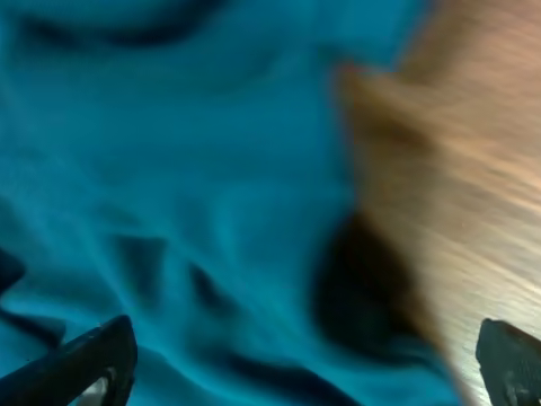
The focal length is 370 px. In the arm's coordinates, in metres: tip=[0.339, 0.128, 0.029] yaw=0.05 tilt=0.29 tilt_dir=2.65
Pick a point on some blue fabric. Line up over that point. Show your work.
Blue fabric: pixel (156, 190)
Spot straight below the gripper: (344, 265)
Gap right in the picture ≈ -0.076 m
Gap up in the picture ≈ 0.024 m
Picture right, in the arm's axes = (cos(yaw), sin(yaw)) = (cos(0.05), sin(0.05)) = (0.999, 0.050)
Picture up, in the arm's axes = (-sin(yaw), cos(yaw)) = (-0.050, 0.999)
Move = gap right · picture right + gap up · picture up = -0.076 · (0.999, 0.050) + 0.024 · (-0.050, 0.999) = (-0.077, 0.020) m
Goal = tip + move = (0.339, 0.128) + (-0.077, 0.020) = (0.262, 0.148) m
Distance to move = √((-0.077)² + 0.020²) = 0.080 m
Already lined up (within 0.02 m)? 0.080 ≥ 0.02, so no
